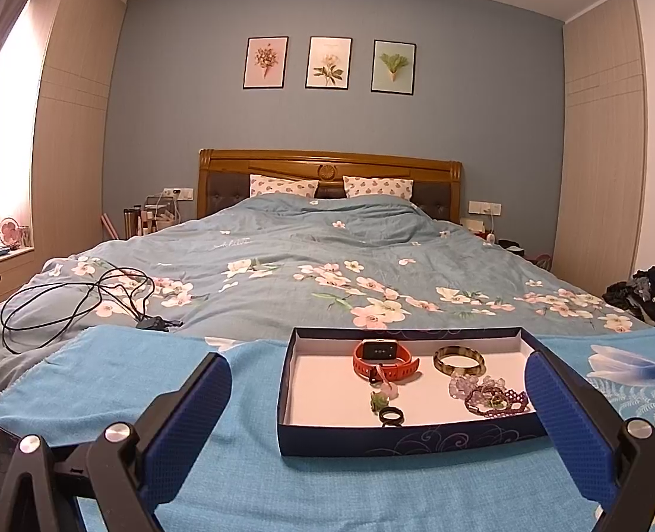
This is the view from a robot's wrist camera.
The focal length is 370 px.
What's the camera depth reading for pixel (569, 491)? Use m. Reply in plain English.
In camera coordinates, pixel (569, 491) has a depth of 0.2 metres.

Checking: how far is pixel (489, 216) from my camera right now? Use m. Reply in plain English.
Measured from the camera, pixel (489, 216) is 2.4 metres away.

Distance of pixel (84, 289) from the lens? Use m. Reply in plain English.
Measured from the camera, pixel (84, 289) is 0.8 metres away.

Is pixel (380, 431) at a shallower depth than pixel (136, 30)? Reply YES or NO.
YES

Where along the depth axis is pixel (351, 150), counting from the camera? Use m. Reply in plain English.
The distance between the camera and pixel (351, 150) comes out to 2.4 metres.

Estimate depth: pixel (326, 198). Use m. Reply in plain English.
The range from the camera to pixel (326, 198) is 2.3 metres.

